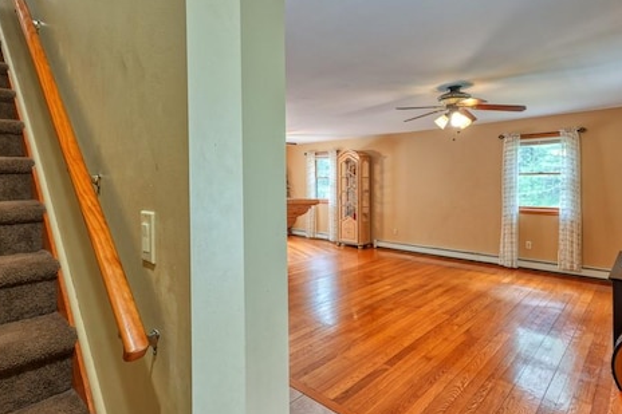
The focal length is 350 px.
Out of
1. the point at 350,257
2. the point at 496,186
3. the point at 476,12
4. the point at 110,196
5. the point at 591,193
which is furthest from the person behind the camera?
the point at 350,257

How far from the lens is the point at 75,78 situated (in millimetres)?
1393

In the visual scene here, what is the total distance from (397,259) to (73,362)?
5.25 meters

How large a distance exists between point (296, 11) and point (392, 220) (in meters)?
5.35

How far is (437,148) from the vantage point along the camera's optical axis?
20.0 ft

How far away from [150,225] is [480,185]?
18.5ft

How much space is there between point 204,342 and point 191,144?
16.0 inches

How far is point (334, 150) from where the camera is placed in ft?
25.0

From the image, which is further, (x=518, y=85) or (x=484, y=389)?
(x=518, y=85)

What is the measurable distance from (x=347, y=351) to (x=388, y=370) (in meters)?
0.41

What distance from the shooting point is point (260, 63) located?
848 mm

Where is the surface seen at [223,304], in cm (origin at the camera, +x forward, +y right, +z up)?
(78, -18, -21)

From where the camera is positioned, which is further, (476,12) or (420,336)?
(420,336)

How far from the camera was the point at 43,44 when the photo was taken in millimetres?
1758

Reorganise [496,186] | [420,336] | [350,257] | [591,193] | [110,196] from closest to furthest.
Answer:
[110,196] → [420,336] → [591,193] → [496,186] → [350,257]

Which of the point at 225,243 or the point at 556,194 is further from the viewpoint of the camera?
the point at 556,194

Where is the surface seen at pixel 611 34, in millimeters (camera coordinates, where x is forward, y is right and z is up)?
(2098, 1986, 1143)

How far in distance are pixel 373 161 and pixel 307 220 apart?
235 centimetres

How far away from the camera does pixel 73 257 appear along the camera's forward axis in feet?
4.85

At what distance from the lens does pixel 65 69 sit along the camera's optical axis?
1.51 m

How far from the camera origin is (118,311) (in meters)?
0.83

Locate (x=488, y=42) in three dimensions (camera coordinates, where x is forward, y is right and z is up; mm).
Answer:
(2301, 1227, 1134)

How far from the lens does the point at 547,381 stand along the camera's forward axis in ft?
7.23
